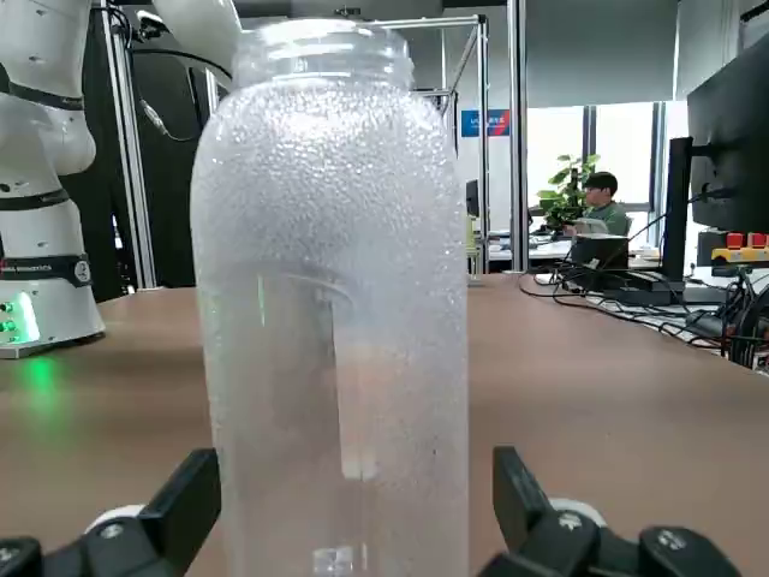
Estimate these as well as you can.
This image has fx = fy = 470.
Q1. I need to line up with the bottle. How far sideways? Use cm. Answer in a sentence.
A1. That's 0.4cm left.

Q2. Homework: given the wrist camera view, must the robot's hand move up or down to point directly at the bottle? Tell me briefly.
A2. Up, in the camera frame.

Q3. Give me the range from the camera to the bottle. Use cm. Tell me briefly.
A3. About 12.7cm from the camera.

